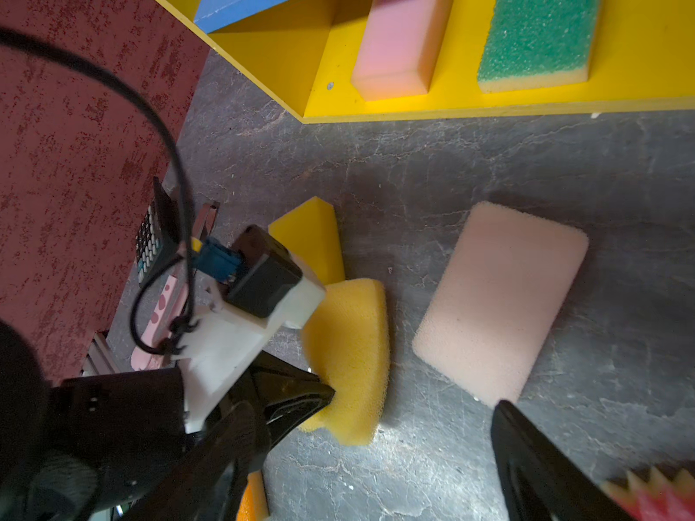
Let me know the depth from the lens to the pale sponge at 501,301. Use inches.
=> 6.9 inches.
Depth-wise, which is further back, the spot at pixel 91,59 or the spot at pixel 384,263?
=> The spot at pixel 91,59.
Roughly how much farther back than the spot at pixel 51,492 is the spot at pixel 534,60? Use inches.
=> 2.3 inches.
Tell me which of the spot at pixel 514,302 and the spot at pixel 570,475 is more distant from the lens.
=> The spot at pixel 514,302.
